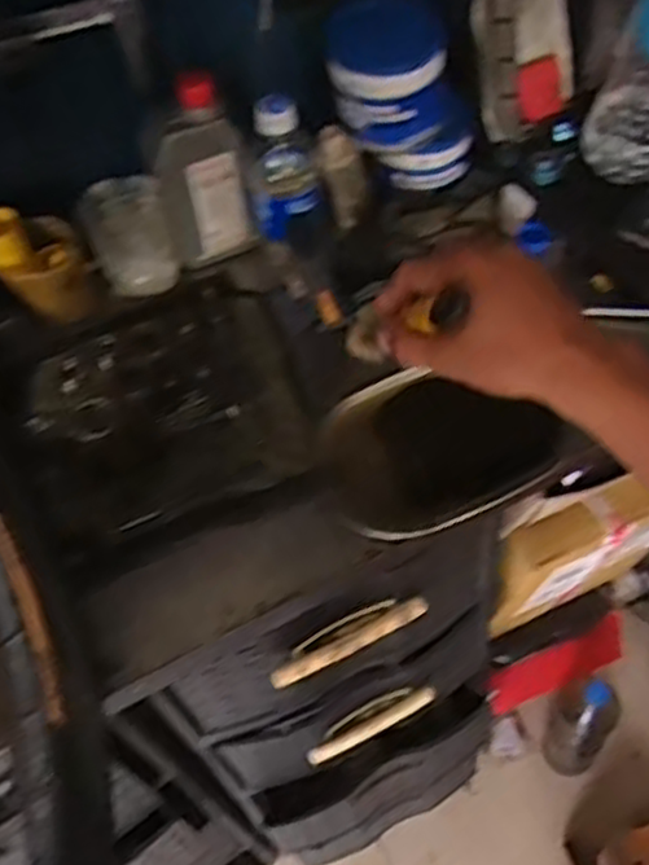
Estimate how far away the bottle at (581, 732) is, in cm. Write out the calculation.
Edges: (606, 679), (550, 767)
Actual size: about 15.4 cm
Apparent size = sqrt((606 - 550)^2 + (767 - 679)^2) = 104 px
Focal length: about 880 px
Distance = focal length * actual size / apparent size = 880 * 15.4 / 104 = 130.3 cm
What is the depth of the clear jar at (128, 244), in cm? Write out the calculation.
Edges: (109, 178), (146, 297)
Actual size: about 11.5 cm
Apparent size = sqrt((146 - 109)^2 + (297 - 178)^2) = 125 px
Distance = focal length * actual size / apparent size = 880 * 11.5 / 125 = 81.0 cm
